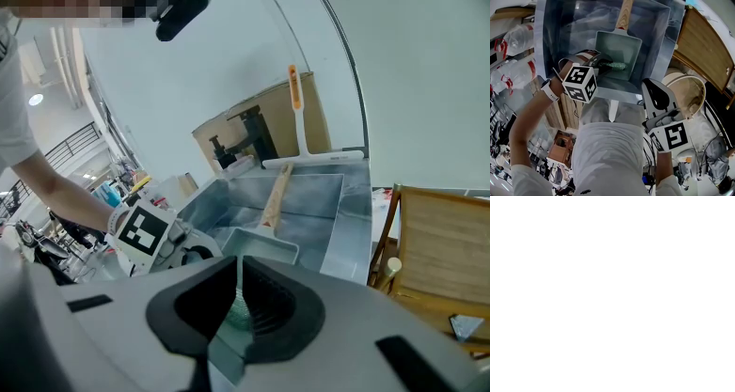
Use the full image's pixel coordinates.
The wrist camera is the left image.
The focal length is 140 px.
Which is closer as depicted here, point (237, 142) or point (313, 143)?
point (237, 142)

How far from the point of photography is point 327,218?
1.084ft

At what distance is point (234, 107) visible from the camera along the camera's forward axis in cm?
44.2

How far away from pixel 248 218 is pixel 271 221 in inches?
8.02

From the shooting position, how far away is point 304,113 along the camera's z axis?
31.5 centimetres

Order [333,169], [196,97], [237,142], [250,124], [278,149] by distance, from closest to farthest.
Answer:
[333,169]
[237,142]
[250,124]
[278,149]
[196,97]

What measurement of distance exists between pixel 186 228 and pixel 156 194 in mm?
1037

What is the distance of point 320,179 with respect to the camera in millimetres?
277

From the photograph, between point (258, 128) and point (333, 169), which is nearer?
point (333, 169)

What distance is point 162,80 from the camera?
55.6 cm

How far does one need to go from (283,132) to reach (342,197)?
27.1 cm

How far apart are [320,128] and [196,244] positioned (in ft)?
1.293

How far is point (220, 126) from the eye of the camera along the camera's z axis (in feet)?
1.739

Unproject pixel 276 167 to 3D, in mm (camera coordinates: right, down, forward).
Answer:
(85, -74, 365)

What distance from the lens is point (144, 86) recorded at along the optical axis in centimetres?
66.2

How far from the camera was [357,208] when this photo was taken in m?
0.169

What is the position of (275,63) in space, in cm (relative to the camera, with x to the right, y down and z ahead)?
(8.2, -36.0, 29.3)

